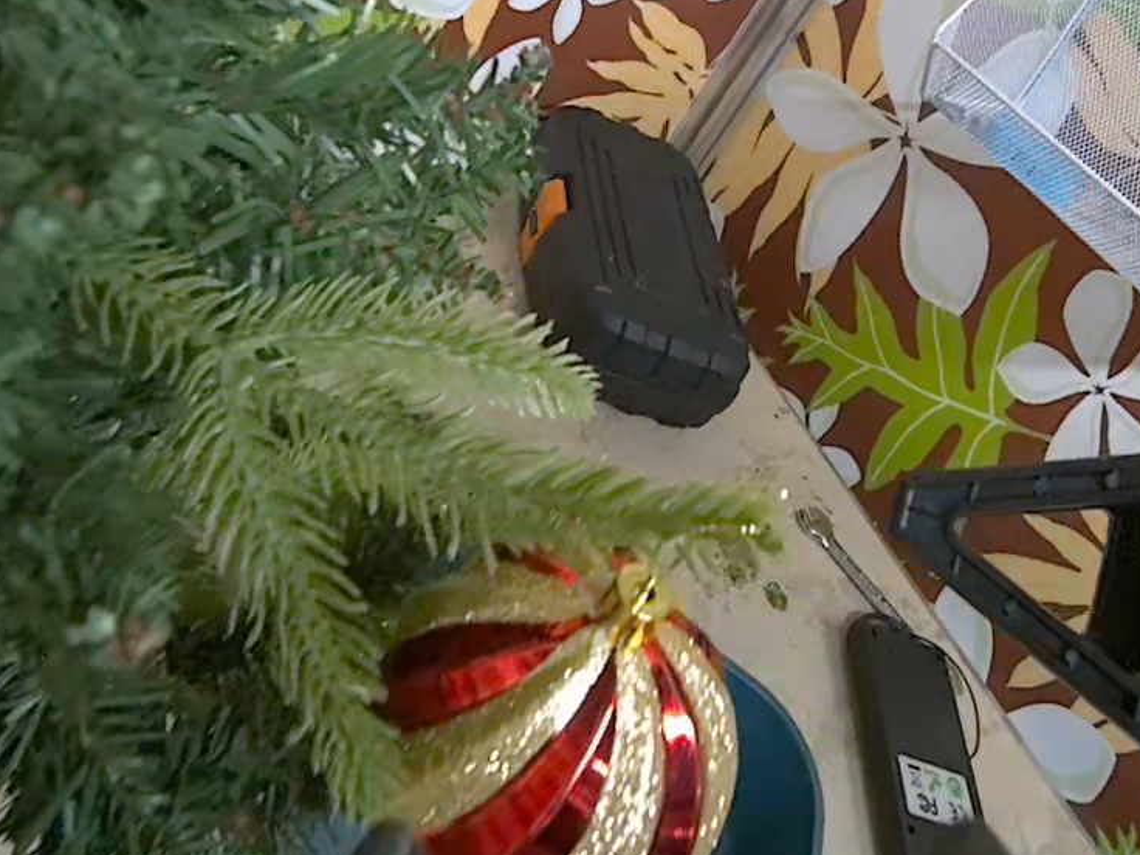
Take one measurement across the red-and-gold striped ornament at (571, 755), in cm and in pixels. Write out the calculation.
True span: about 6.1 cm
Edges: (410, 772), (735, 738)
Apparent span = sqrt((735 - 410)^2 + (772 - 738)^2) = 327 px
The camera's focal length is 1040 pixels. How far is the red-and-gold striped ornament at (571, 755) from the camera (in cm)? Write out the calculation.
Distance = focal length * true span / apparent span = 1040 * 6.1 / 327 = 19.4 cm
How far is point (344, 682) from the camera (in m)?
0.182
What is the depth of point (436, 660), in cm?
19.2
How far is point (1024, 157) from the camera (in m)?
0.658
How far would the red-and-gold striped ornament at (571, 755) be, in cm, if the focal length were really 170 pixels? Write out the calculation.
Distance = focal length * true span / apparent span = 170 * 6.1 / 327 = 3.2 cm
